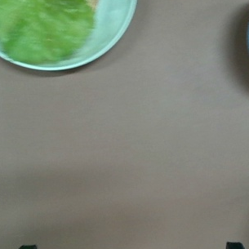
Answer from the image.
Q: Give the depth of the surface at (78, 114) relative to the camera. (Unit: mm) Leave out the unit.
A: 395
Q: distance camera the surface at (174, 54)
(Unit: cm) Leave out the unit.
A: 40.0
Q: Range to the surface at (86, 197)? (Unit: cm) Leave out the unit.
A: 39.5
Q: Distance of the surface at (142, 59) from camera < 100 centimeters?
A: yep
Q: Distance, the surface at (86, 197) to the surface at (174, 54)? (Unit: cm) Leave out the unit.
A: 21.2
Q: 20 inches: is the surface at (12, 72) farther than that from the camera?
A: nope
